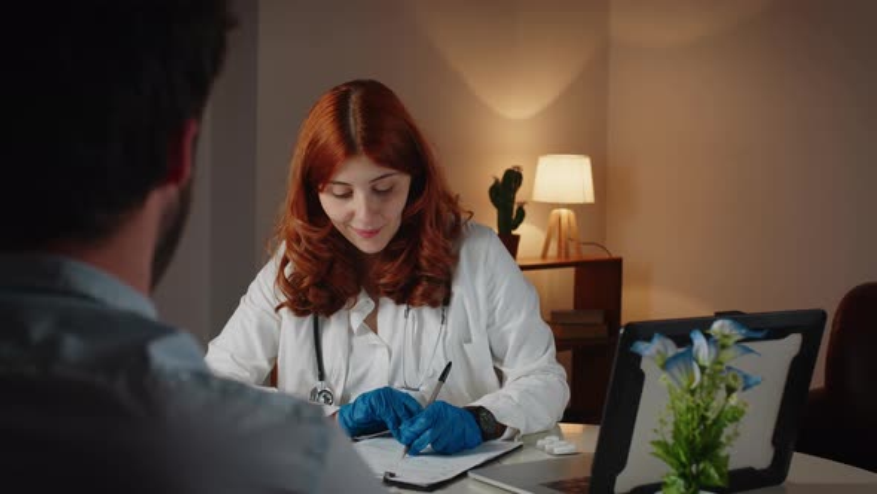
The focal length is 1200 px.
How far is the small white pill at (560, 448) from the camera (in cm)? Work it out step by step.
Opposite edges: (548, 448), (577, 448)
Real span ≈ 5.0 cm
Apparent span = 577 - 548 = 29 px
Depth = focal length * real span / apparent span = 1200 * 5.0 / 29 = 206.9 cm
